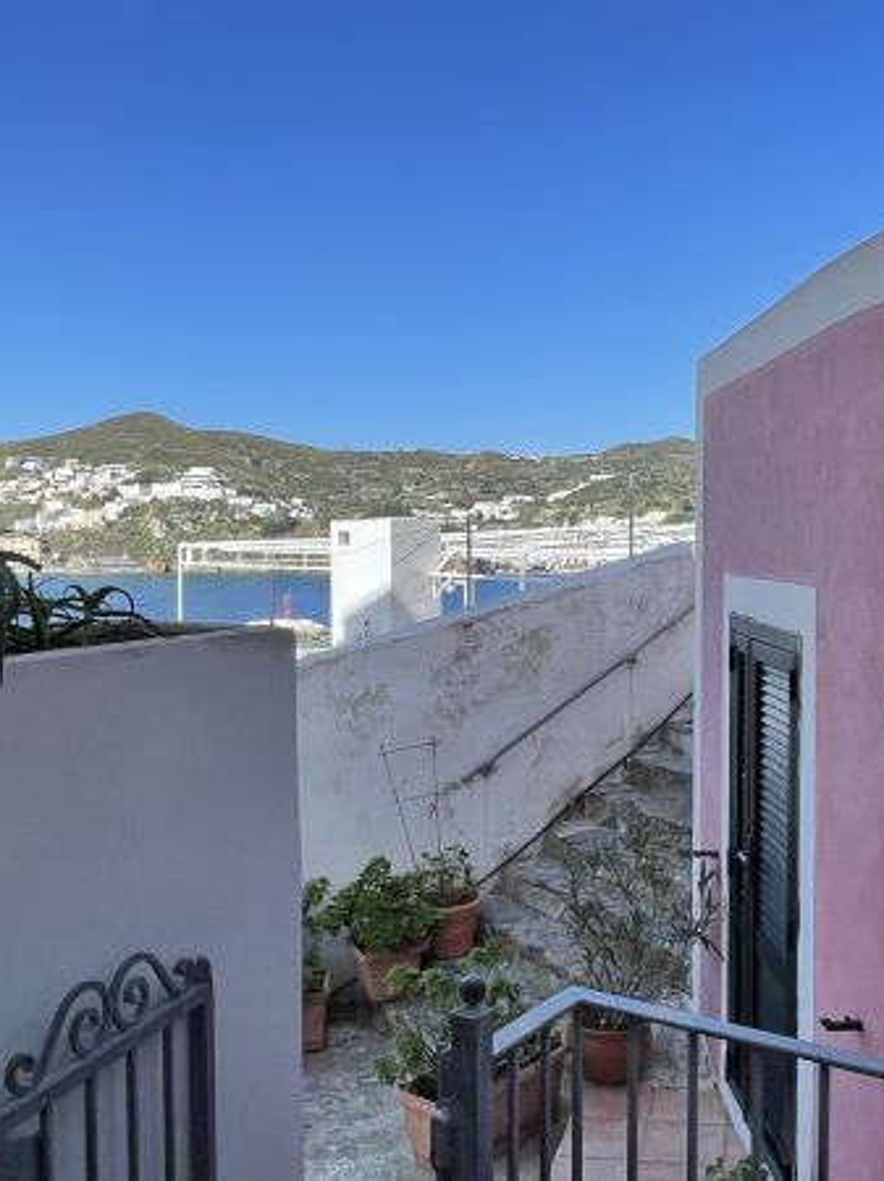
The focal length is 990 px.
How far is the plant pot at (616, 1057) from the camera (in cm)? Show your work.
Opposite edges: (581, 1056), (650, 1056)
Physical size ≈ 29.3 cm
Size in the image = 650 − 581 = 69 px
Distance = focal length × physical size ÷ size in the image = 990 × 29.3 ÷ 69 = 420.4 cm
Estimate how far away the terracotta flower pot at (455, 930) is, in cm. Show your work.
Opposite edges: (465, 891), (455, 959)
Physical size ≈ 38.0 cm
Size in the image = √((465 − 455)² + (959 − 891)²) = 69 px
Distance = focal length × physical size ÷ size in the image = 990 × 38.0 ÷ 69 = 545.2 cm
